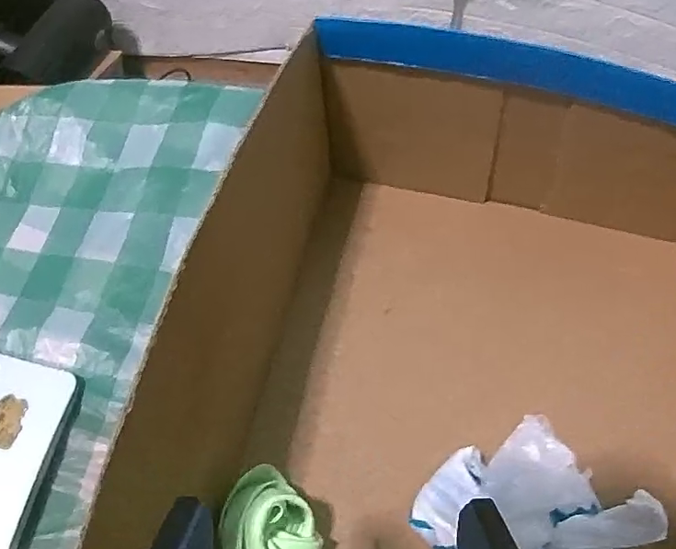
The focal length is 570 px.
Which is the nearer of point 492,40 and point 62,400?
point 492,40

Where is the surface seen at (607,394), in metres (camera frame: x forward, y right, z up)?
(0.253, 0.134, -0.056)

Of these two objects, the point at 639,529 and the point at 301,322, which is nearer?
the point at 639,529

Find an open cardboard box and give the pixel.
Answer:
[519, 332]

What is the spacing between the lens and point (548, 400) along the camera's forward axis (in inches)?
9.97

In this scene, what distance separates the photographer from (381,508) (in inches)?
8.98

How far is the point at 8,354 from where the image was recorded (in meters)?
0.285

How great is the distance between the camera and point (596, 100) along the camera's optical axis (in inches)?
9.51

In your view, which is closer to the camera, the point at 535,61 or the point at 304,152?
the point at 535,61

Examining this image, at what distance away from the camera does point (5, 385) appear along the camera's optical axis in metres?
0.267

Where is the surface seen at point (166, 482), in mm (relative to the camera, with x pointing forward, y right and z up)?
(168, -56, -66)

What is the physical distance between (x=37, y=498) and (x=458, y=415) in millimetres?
214

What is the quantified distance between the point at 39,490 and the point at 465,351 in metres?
0.227

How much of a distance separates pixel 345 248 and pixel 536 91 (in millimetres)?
131

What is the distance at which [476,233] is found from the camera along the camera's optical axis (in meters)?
0.310

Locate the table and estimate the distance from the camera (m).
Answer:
(13, 222), 0.339 m

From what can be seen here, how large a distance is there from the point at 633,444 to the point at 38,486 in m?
0.295

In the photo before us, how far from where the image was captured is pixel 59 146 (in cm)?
36.0

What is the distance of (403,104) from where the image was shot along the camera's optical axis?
0.281m
